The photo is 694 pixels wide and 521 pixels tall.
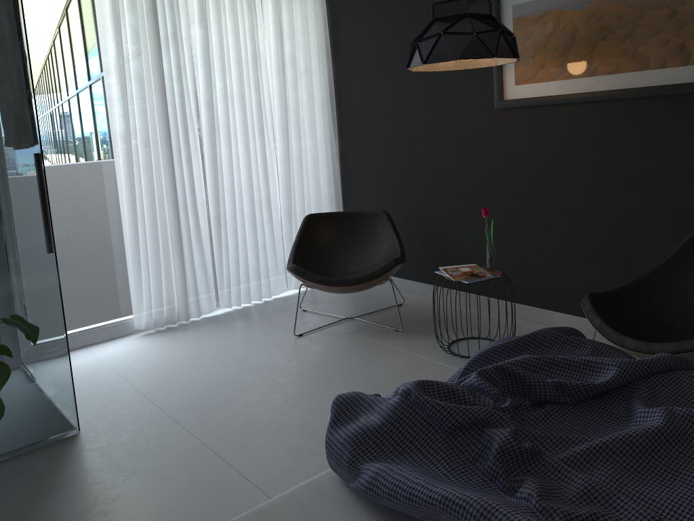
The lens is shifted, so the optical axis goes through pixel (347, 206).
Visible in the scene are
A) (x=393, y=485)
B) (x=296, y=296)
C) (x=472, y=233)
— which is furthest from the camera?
(x=296, y=296)

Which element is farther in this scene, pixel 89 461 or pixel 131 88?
pixel 131 88

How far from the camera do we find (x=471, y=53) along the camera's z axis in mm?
2888

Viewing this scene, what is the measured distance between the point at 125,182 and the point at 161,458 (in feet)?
6.64

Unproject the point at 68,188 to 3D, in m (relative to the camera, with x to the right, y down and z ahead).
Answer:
(-1.77, -0.12, 3.81)

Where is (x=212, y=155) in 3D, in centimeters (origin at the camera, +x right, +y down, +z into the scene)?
(-96, -37, 427)

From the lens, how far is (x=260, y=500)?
2.12 meters

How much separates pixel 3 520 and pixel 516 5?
3.48 m

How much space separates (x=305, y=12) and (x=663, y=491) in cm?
415

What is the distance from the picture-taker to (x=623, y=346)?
7.87 ft

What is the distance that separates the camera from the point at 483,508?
41.2 inches

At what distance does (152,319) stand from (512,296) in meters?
2.40

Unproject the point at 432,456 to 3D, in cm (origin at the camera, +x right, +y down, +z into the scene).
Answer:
(19, 55, 132)

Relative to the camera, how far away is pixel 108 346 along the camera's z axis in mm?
3851

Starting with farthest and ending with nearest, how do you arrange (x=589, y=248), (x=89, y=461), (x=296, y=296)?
(x=296, y=296) > (x=589, y=248) > (x=89, y=461)

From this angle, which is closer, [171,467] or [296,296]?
[171,467]

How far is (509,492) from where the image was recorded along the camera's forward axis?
1.22m

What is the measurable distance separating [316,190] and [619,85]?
247 cm

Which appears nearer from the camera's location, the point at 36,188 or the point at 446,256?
the point at 36,188

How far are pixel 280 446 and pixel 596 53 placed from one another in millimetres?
2519

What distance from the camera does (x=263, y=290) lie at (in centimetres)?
465

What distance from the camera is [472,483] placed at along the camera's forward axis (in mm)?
1242

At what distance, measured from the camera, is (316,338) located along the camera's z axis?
12.2 ft
